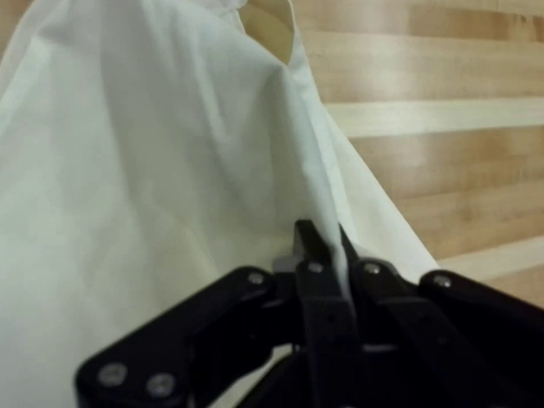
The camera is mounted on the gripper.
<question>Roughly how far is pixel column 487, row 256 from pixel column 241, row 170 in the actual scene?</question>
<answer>27.3 cm</answer>
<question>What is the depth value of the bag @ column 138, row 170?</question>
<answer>21.9 cm</answer>
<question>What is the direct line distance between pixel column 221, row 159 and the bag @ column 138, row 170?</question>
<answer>4.9 cm</answer>
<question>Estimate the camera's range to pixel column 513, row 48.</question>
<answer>39.2 cm</answer>
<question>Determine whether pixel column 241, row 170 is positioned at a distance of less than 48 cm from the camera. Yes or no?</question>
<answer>yes</answer>
